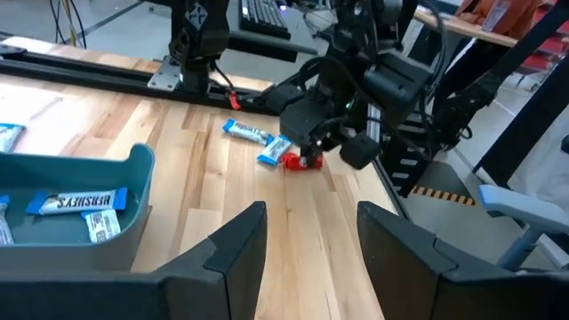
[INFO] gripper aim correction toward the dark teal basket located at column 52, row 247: 7.4in left / 3.1in down
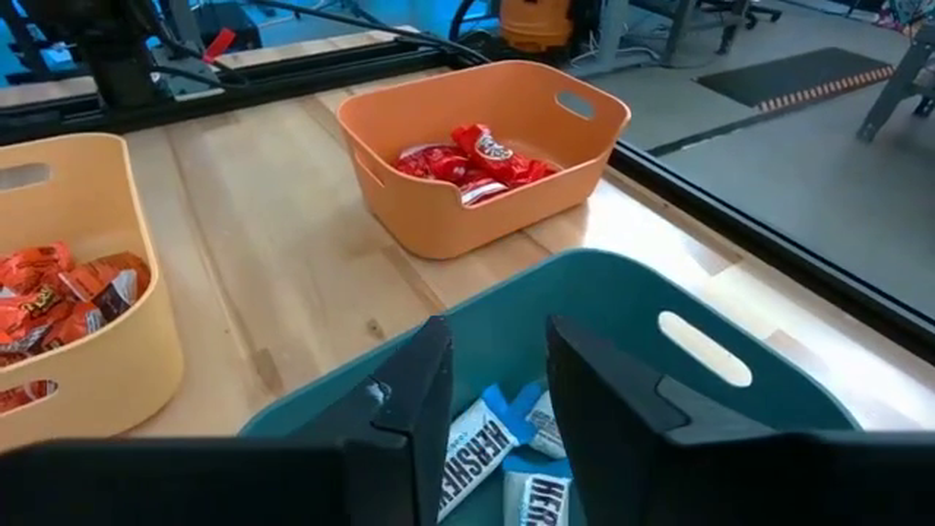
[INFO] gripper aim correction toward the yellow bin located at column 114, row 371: 6.5in left / 2.5in down
